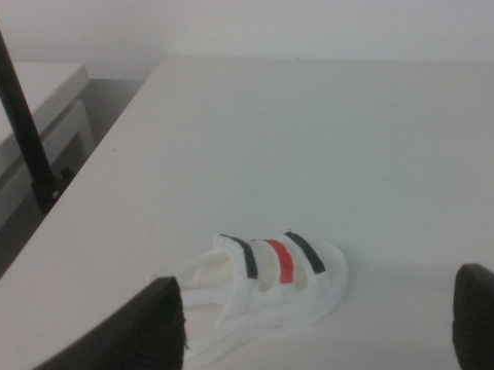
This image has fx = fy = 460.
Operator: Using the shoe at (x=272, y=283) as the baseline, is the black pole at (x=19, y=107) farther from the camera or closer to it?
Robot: farther
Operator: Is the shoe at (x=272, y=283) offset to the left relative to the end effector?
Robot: yes
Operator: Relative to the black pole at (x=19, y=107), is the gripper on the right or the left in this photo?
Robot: right
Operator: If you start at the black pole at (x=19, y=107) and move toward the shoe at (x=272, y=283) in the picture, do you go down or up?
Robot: down
